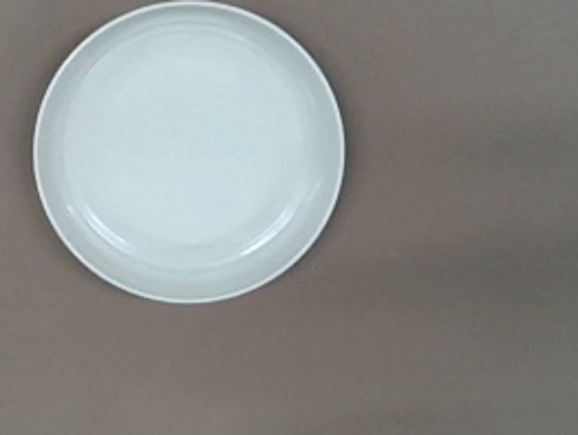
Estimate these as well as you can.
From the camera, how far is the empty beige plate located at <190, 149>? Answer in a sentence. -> Measured from the camera, the empty beige plate located at <190, 149> is 0.563 metres away.
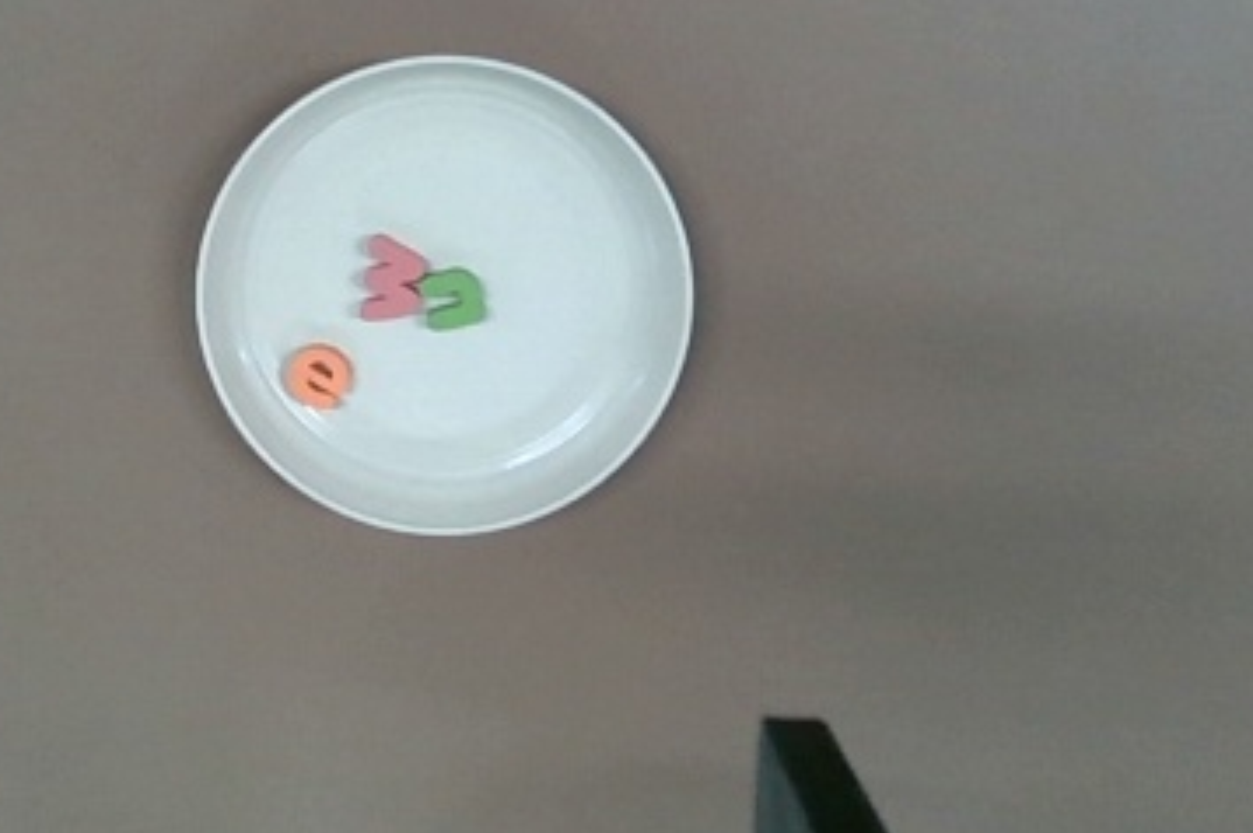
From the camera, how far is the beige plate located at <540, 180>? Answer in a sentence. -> Measured from the camera, the beige plate located at <540, 180> is 0.548 metres away.
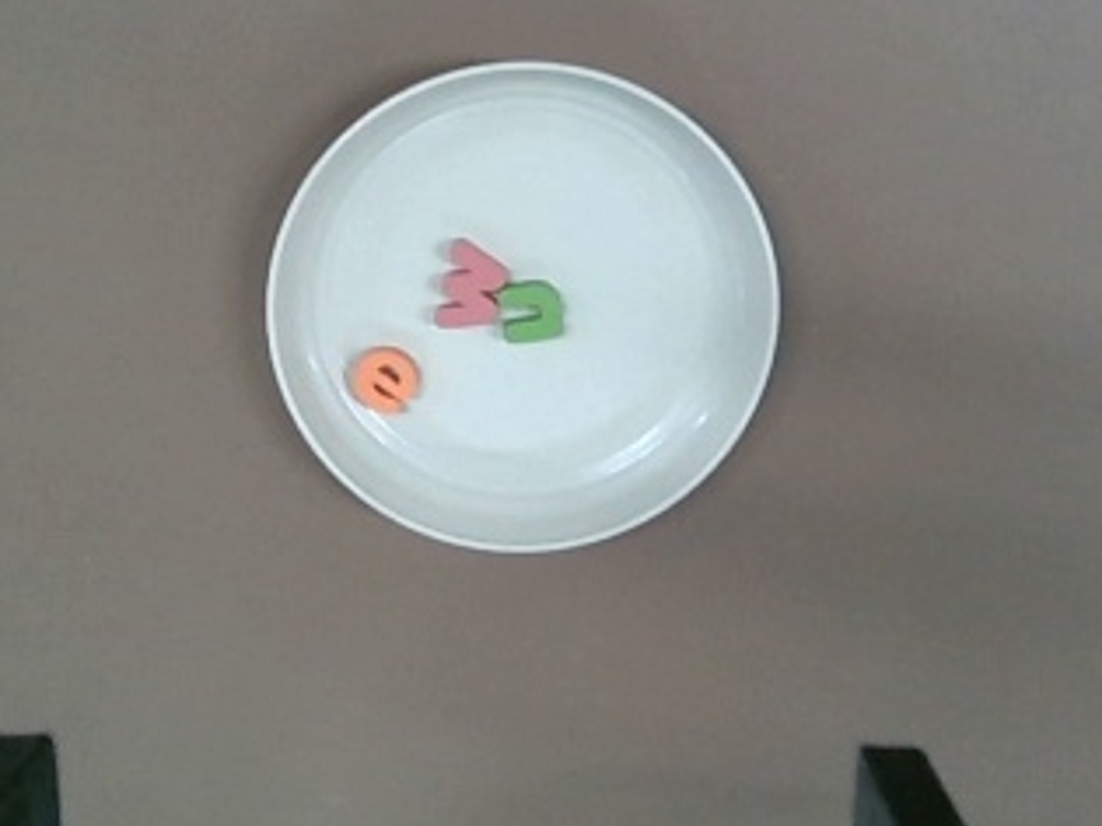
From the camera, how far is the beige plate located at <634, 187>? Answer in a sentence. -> Measured from the camera, the beige plate located at <634, 187> is 0.531 metres away.
